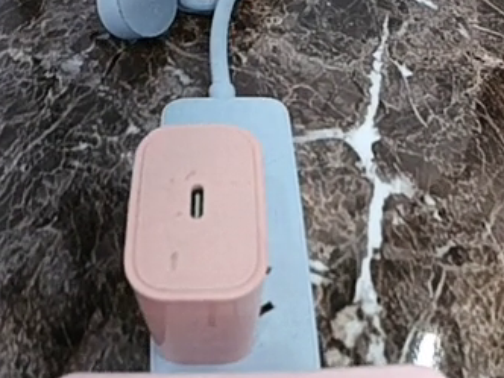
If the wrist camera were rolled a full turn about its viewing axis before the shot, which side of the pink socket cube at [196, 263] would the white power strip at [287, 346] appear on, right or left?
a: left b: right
b: right
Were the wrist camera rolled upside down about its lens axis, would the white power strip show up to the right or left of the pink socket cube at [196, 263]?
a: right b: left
b: left
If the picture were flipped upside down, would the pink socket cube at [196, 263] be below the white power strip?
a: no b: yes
b: yes
